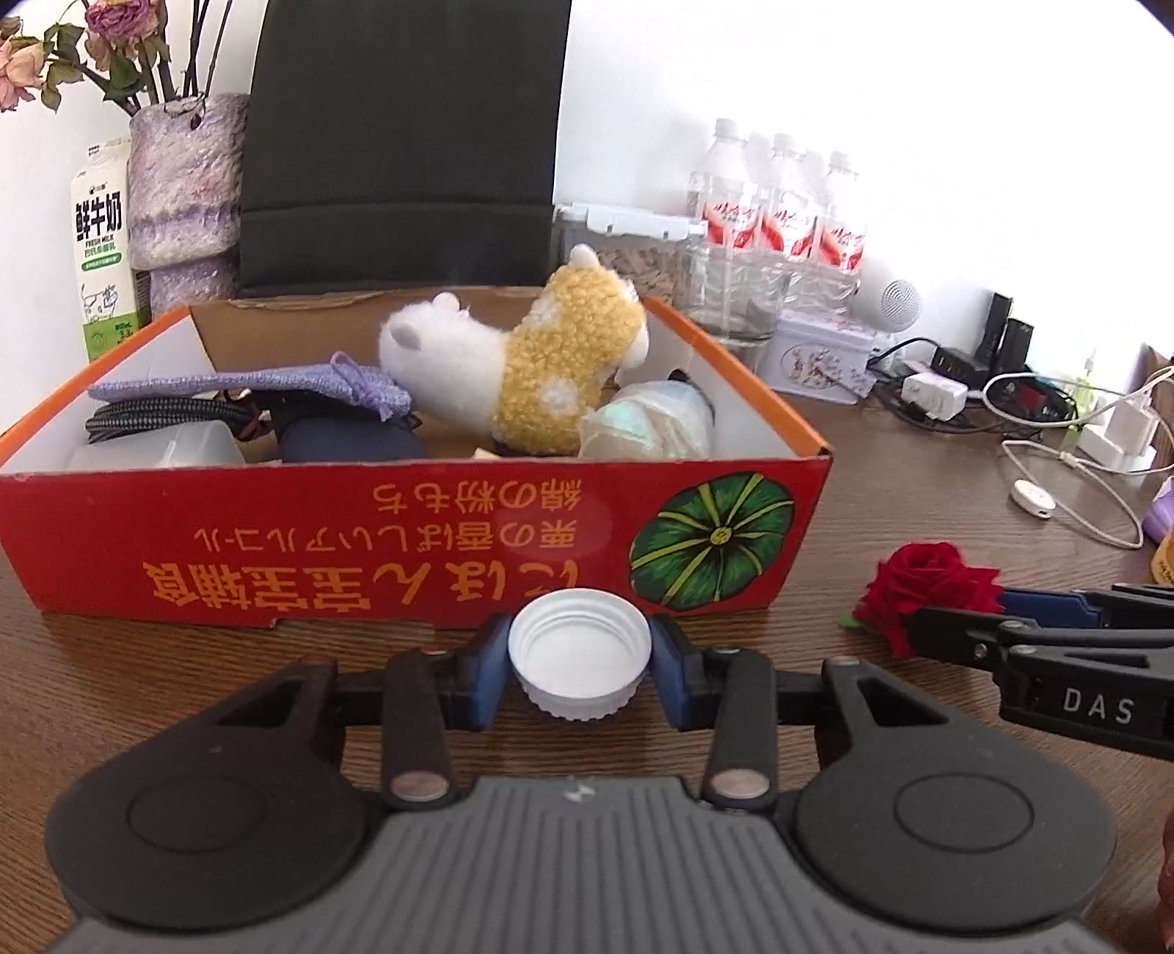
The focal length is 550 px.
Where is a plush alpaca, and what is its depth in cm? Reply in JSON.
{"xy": [528, 358], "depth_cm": 26.0}
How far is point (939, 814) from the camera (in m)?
0.045
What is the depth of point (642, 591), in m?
0.186
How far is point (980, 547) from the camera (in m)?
0.262
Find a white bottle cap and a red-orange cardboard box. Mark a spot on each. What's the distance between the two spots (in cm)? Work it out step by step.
White bottle cap: pixel (581, 654), depth ≈ 13.2 cm
Red-orange cardboard box: pixel (411, 514), depth ≈ 14.9 cm
Difference across the image ≈ 5.9 cm
Depth difference = 14.9 - 13.2 = 1.7 cm
Total distance = √(difference across the image² + depth difference²) = √(5.9² + 1.7²) = 6.1 cm
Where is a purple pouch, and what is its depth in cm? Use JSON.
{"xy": [250, 384], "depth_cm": 18.6}
